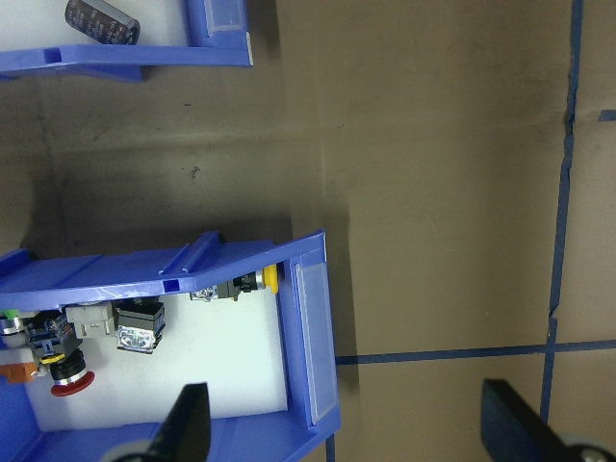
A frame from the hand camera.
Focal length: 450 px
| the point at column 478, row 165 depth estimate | 42.5 centimeters |
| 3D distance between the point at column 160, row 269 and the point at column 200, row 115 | 15.3 centimeters |
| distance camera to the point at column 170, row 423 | 11.9 centimeters |
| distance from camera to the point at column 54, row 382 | 40.9 centimeters |
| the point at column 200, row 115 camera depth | 41.0 centimeters |
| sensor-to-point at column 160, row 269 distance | 34.2 centimeters |
